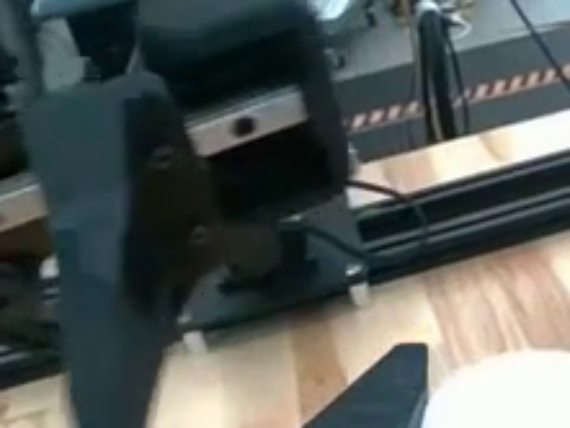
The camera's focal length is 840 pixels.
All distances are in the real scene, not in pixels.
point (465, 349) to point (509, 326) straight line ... 0.031 m.
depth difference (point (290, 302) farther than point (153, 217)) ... 0.342 m.
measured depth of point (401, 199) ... 0.589 m.
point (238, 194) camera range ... 0.213 m.
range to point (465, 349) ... 0.463 m.
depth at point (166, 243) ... 0.193 m.
